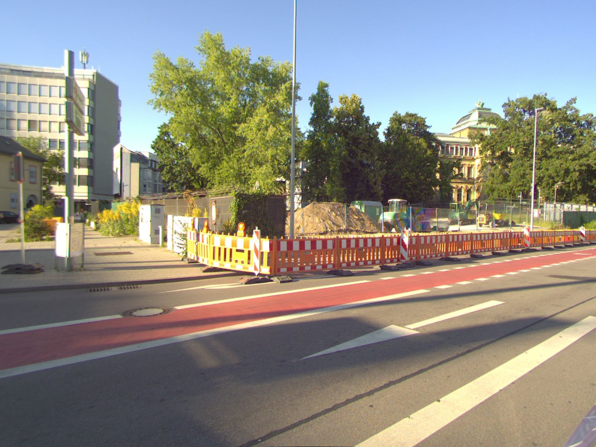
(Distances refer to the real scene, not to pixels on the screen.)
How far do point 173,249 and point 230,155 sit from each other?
26.3 meters

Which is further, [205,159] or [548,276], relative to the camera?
[205,159]

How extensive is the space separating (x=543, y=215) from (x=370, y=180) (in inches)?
1017

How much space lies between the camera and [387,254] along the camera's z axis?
15.3 meters

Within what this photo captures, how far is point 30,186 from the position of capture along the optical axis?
187ft

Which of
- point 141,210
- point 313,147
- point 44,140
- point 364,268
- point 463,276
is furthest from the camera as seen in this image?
point 44,140

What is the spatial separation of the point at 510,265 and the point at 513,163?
72824 millimetres

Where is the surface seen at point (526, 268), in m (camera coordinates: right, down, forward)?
(7.45, 1.40, 11.80)

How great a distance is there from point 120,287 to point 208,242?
2685mm

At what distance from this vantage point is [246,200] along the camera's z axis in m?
15.7

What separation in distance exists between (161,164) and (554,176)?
60565 mm

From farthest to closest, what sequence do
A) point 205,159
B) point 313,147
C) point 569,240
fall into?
point 313,147, point 205,159, point 569,240

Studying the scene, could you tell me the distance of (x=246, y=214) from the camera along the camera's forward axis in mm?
15807

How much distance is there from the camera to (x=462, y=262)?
13.7 metres

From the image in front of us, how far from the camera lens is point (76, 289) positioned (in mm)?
8233

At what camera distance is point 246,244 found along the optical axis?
10.2m

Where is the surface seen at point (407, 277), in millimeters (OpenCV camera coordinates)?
(2990, 1418, 10006)

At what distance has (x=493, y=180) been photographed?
75.8m

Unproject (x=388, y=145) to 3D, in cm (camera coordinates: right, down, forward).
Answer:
(1362, -1138, 5505)

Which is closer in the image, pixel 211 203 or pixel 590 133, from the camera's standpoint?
pixel 211 203

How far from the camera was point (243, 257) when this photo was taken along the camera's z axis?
1303 cm

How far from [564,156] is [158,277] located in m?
70.0

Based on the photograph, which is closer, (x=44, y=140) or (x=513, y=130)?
(x=513, y=130)
